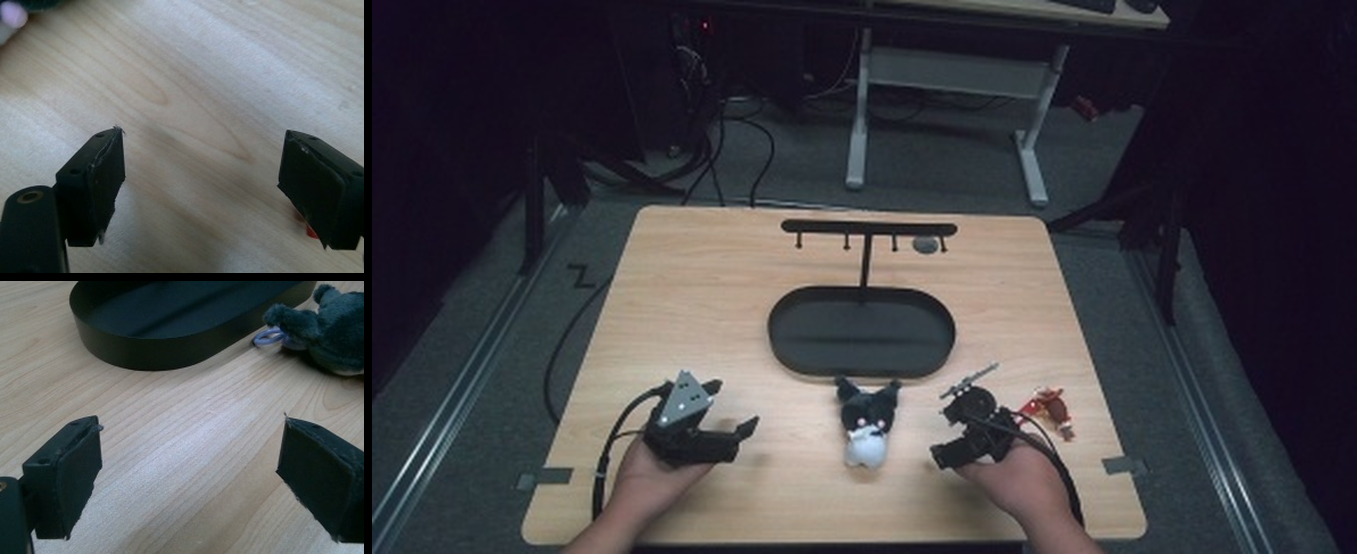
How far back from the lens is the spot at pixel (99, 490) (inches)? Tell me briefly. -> Around 5.4 inches.
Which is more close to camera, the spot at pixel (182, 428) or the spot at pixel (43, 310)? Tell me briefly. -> That would be the spot at pixel (182, 428).
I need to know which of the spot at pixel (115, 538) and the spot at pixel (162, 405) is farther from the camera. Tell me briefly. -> That would be the spot at pixel (162, 405).
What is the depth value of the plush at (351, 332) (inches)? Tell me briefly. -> That's 6.9 inches.
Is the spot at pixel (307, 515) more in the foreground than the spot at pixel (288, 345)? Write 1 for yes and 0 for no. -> 1
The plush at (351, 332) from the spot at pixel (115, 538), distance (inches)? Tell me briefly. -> Roughly 7.8 inches.
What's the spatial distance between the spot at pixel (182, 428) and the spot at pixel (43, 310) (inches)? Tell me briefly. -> Somewhere around 8.4 inches.
